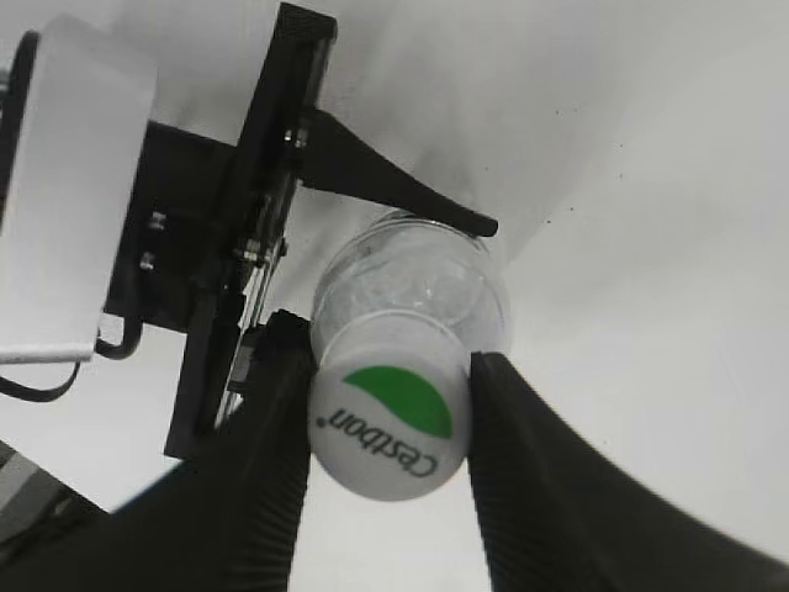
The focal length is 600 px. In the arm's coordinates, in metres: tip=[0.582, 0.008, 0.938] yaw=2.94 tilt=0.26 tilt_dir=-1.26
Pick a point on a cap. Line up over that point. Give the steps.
Cap: at (390, 421)
Spot straight below the gripper: (391, 399)
Error right in the picture ≈ 0.002 m
Error up in the picture ≈ 0.001 m
Picture right, in the arm's axes = (cos(yaw), sin(yaw)) = (cos(2.94), sin(2.94)) = (-0.980, 0.200)
Picture up, in the arm's axes = (-sin(yaw), cos(yaw)) = (-0.200, -0.980)
Move = error right * picture right + error up * picture up = 0.002 * (-0.980, 0.200) + 0.001 * (-0.200, -0.980) = (-0.002, -0.001) m
New position = tip + move = (0.582, 0.008) + (-0.002, -0.001) = (0.580, 0.007) m
Distance to move = sqrt((-0.002)^2 + (-0.001)^2) = 0.002 m
Lined up before the move (within 0.02 m)? 0.002 < 0.02, so yes
